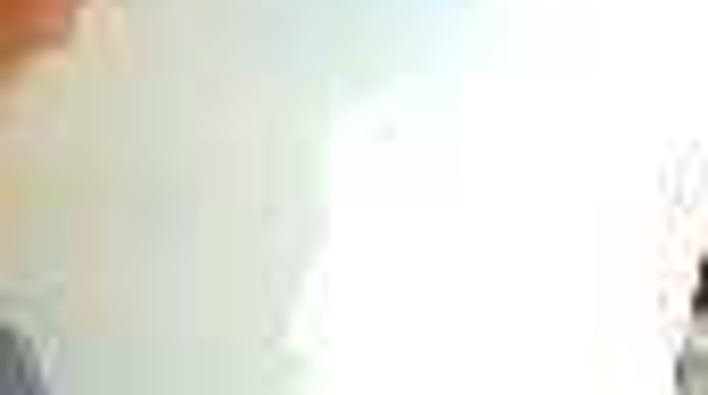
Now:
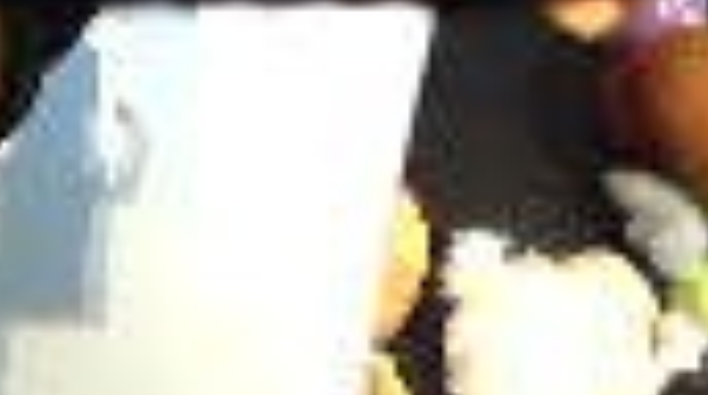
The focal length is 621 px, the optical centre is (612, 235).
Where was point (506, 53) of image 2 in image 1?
hidden
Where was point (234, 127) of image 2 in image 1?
out of view
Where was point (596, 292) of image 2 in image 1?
out of view
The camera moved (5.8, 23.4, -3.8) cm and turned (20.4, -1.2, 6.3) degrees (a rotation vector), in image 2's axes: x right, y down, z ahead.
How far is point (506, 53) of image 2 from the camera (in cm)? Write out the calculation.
Match in image 1: hidden, so can't triangulate
Estimated depth ≈ 45.1 cm
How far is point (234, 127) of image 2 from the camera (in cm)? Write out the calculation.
Match in image 1: out of view, so can't triangulate
Estimated depth ≈ 12.3 cm
